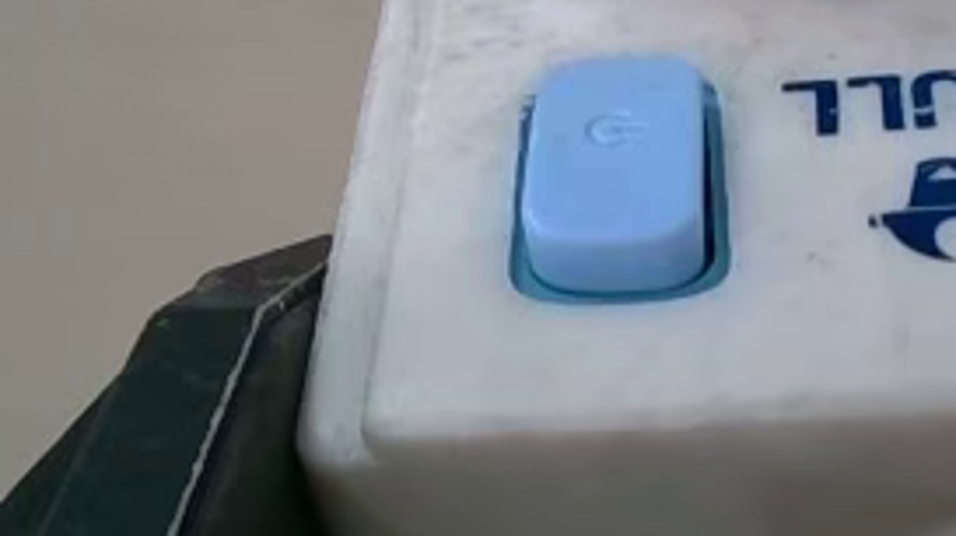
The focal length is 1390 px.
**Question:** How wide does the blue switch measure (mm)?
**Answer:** My estimate is 11 mm.

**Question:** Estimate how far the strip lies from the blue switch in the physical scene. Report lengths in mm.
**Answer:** I'd say 11 mm.

